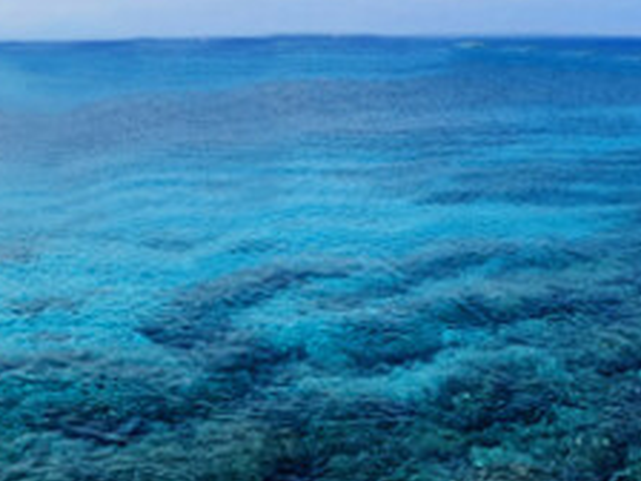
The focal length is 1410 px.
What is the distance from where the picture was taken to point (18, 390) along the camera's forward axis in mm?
17383

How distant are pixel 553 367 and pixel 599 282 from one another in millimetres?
6778

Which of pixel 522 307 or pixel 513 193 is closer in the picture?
pixel 522 307

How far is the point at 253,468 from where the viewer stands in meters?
15.1

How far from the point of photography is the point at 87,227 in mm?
31413

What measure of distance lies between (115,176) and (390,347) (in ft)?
76.8

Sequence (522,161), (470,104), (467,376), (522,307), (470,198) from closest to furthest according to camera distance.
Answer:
(467,376) < (522,307) < (470,198) < (522,161) < (470,104)

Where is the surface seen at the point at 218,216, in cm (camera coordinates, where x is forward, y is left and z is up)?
(3393, 246, 58)

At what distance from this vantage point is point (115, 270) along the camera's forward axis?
2604 cm

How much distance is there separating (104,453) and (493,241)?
659 inches

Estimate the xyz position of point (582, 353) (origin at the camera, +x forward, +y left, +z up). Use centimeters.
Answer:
(2079, -338, -154)

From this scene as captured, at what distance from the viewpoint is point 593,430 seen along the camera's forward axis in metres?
17.1

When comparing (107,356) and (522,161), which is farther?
(522,161)

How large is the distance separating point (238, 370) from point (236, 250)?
9878 mm

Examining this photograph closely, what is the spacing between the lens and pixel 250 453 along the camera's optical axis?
51.0 feet

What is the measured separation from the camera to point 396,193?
3937cm

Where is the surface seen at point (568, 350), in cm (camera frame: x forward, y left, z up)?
(2092, -322, -152)

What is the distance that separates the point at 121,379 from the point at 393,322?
5.55 meters

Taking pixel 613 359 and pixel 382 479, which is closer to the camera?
pixel 382 479

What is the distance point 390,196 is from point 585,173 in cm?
890

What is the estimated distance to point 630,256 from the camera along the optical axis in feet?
96.2

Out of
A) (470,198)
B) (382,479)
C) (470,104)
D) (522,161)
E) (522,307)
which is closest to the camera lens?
(382,479)

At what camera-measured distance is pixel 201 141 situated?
185 feet
